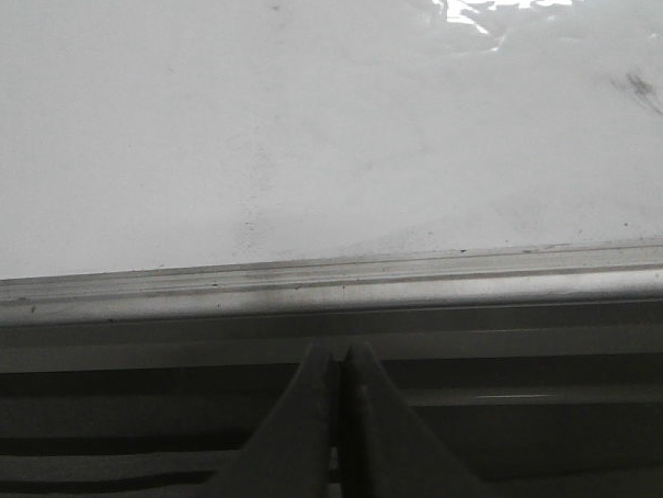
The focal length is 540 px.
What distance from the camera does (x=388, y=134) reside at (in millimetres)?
207

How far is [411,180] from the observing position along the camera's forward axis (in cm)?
20.5

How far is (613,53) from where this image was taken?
194mm

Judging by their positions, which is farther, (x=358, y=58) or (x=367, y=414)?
(x=358, y=58)

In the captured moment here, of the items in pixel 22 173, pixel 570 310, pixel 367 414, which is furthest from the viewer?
pixel 22 173

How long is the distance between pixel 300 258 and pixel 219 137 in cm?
6.1

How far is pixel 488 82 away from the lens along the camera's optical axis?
0.661 ft

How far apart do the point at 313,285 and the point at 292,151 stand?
0.178ft

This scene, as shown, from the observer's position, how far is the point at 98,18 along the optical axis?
0.233 metres

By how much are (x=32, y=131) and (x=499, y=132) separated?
0.196 metres

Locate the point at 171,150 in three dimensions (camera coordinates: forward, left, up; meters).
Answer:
(0.223, 0.066, 0.041)

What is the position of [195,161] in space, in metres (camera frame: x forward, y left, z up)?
(0.221, 0.056, 0.036)

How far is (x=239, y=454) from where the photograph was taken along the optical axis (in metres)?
0.076

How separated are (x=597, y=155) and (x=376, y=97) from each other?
0.084 meters

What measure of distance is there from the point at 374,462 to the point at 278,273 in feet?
0.458

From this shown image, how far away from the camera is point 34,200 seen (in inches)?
9.14

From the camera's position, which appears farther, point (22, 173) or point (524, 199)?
point (22, 173)

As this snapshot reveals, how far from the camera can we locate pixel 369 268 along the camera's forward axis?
204 mm

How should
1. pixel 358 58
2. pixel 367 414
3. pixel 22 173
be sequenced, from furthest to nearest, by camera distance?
pixel 22 173, pixel 358 58, pixel 367 414

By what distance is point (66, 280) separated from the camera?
0.740 feet

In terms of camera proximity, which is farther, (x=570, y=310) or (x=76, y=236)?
(x=76, y=236)

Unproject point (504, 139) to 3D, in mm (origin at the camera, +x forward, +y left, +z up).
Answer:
(199, -65, 41)
